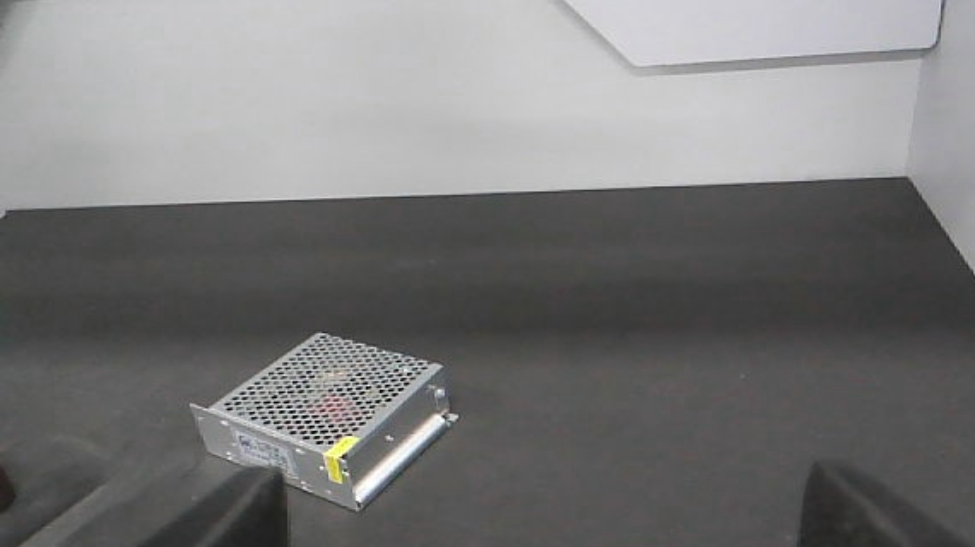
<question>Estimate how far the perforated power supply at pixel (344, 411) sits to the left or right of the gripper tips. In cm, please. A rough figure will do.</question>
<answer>Lining my fingers up with the perforated power supply at pixel (344, 411) takes a sideways move of 12 centimeters left.</answer>
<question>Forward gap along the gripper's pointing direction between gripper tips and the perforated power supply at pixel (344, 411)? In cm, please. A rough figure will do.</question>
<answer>To be level with the perforated power supply at pixel (344, 411), the gripper must still advance 35 centimeters.</answer>
